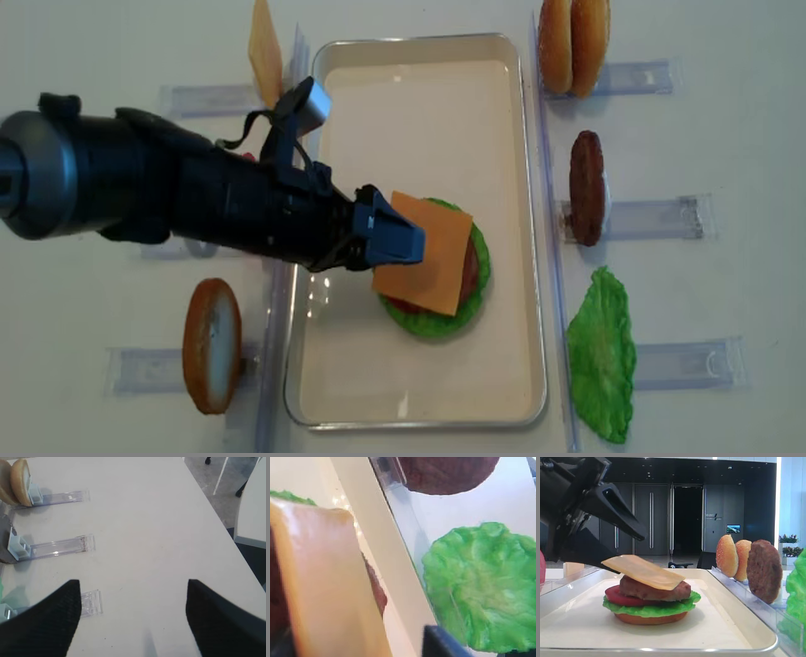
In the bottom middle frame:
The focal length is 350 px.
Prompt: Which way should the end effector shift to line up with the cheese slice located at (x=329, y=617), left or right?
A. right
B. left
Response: B

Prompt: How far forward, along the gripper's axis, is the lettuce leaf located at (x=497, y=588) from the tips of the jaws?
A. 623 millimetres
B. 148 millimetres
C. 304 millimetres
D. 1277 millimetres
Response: B

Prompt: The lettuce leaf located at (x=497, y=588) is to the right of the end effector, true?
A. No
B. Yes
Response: B

